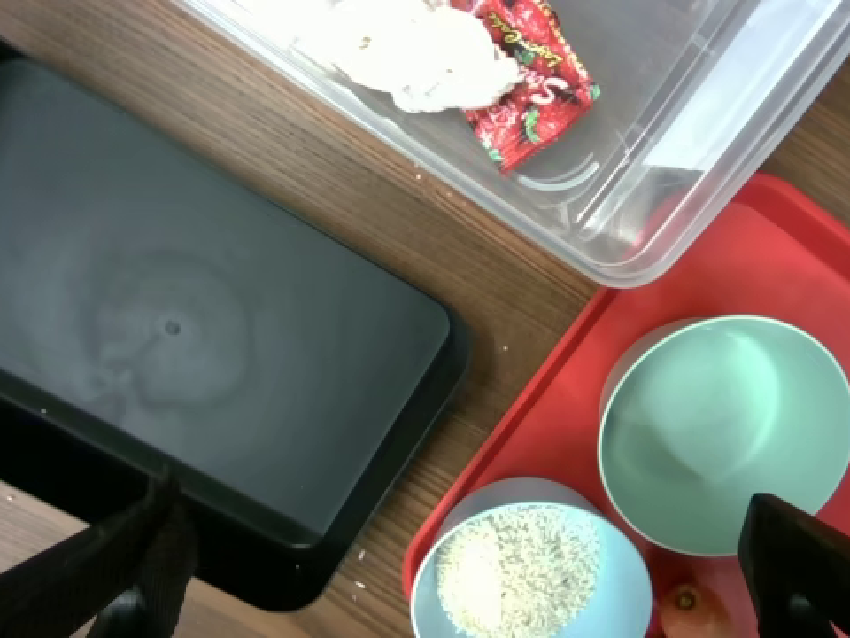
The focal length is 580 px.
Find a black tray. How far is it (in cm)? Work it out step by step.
Position in the image: (82, 238)
Edge pixels: (18, 487), (203, 162)
Apparent size = sqrt((203 - 18)^2 + (487 - 162)^2) = 374 px
True size: about 18.3 cm
Distance from the camera = focal length * true size / apparent size = 580 * 18.3 / 374 = 28.4 cm
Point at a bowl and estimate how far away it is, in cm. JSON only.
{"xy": [726, 406], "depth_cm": 30.9}
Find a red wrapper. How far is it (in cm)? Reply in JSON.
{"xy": [533, 114], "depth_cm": 25.6}
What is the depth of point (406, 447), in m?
0.31
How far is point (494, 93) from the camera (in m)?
0.24
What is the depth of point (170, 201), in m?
0.28
